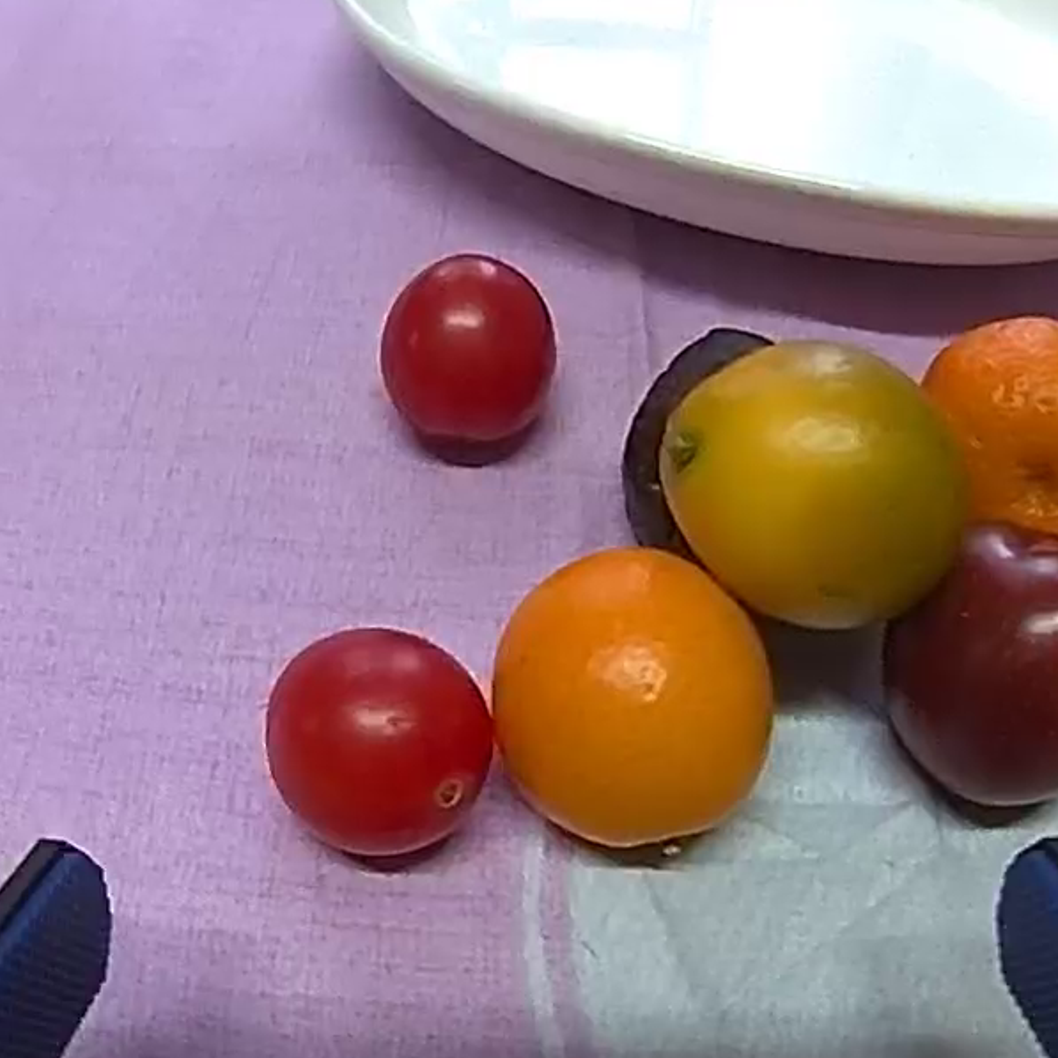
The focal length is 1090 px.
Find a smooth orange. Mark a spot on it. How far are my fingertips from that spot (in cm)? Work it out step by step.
Where the fingertips would meet: at (548, 834), depth ~ 13.1 cm
Smooth orange: at (631, 683), depth ~ 13.2 cm
Ahead = object depth - fingertip depth = 13.2 - 13.1 = 0.1 cm
Right of the fingertips ~ 1.0 cm
Down from the fingertips ~ -1.9 cm
Distance = sqrt(ahead**2 + right**2 + down**2) = sqrt(0.1**2 + 1.0**2 + (-1.9)**2) = 2.1 cm
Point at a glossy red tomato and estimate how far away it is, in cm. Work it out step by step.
Position in the image: (374, 731)
Opposite edges: (266, 743), (493, 743)
Apparent size = 493 - 266 = 227 px
Actual size ~ 2.9 cm
Distance = focal length * actual size / apparent size = 1090 * 2.9 / 227 = 13.9 cm
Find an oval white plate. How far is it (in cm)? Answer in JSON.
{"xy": [720, 43], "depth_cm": 29.6}
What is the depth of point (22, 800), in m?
0.145
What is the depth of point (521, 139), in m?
0.212
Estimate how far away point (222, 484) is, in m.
0.185
